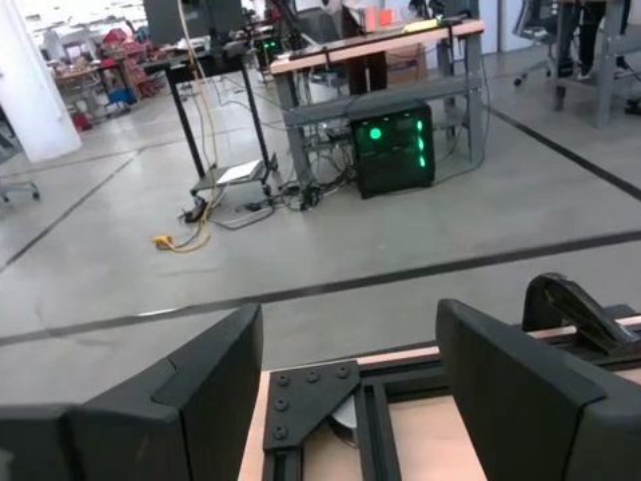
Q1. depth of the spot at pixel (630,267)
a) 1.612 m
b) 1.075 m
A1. a)

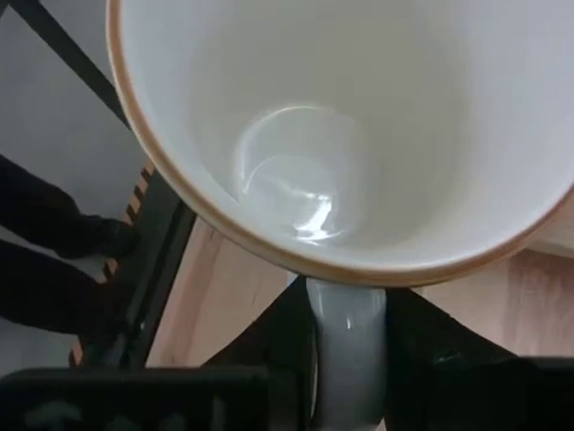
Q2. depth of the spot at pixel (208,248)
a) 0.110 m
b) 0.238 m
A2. b)

